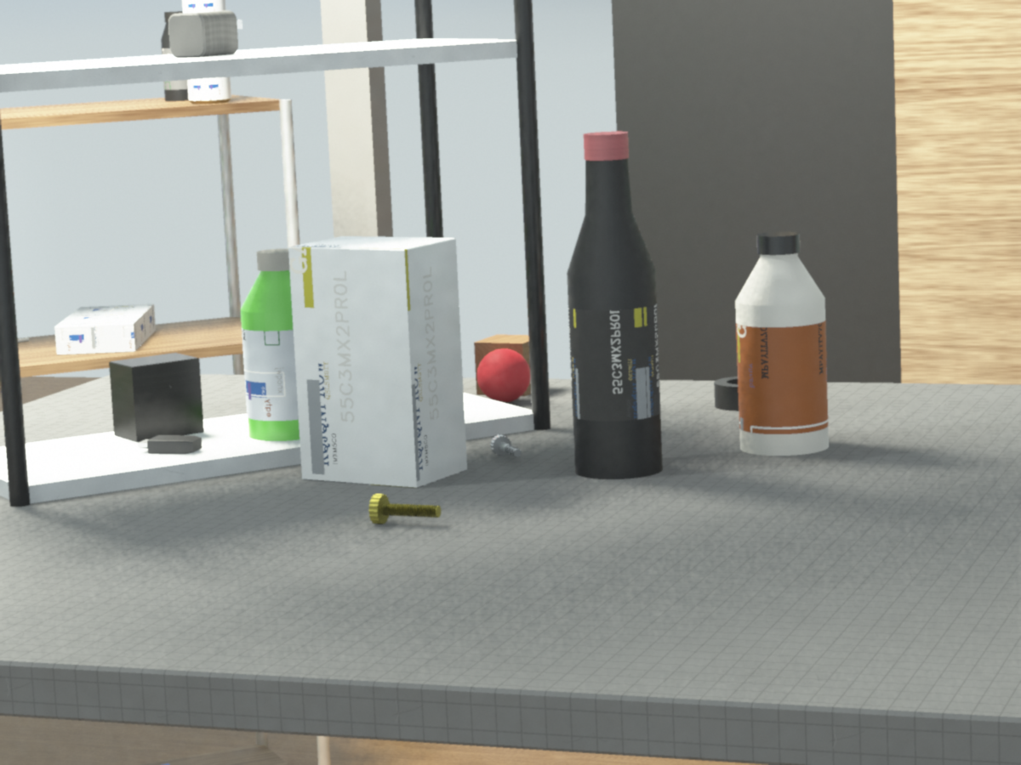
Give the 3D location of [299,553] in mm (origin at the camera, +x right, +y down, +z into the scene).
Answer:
(-127, 104, 1597)

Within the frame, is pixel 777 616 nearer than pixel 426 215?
Yes

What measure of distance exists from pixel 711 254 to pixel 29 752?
1.294 metres

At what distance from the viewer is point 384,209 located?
3678 millimetres

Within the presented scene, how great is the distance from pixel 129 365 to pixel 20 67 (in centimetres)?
23.4

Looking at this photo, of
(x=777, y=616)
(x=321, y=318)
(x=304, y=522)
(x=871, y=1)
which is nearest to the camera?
(x=777, y=616)

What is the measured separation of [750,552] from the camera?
154.7 cm

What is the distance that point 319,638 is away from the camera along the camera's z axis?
1394mm

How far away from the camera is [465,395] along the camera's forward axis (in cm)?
206.9

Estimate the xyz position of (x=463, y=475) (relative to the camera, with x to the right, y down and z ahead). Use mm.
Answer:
(-32, 64, 1815)

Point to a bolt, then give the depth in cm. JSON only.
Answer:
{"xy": [504, 446], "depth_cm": 186.7}

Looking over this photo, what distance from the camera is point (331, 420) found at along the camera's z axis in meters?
1.805

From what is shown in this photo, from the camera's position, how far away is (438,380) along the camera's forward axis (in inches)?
70.67

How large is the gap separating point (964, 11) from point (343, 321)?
2.185 meters

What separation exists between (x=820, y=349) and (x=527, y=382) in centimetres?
32.9

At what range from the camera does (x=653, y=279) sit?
1775 mm

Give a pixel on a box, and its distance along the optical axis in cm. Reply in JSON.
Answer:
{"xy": [379, 359], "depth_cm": 177.6}

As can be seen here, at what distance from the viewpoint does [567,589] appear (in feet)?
4.846

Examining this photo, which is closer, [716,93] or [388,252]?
[388,252]
